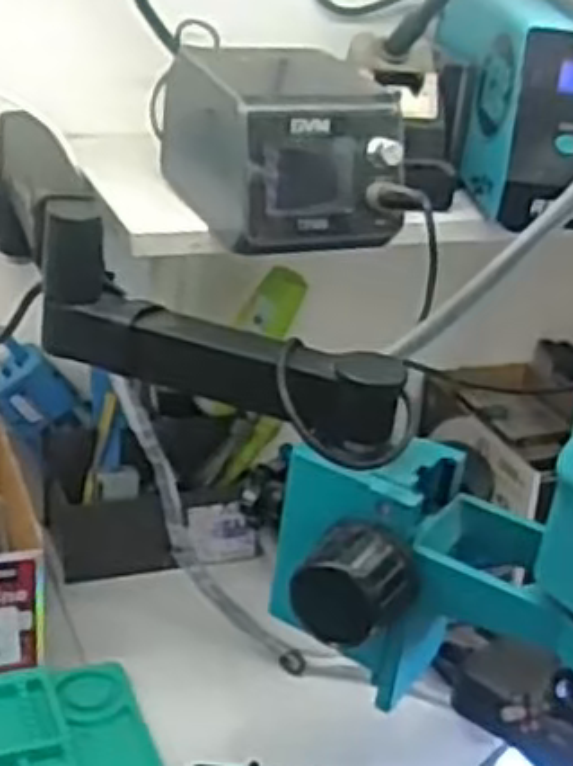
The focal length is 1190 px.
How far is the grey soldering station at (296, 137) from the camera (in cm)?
65.5
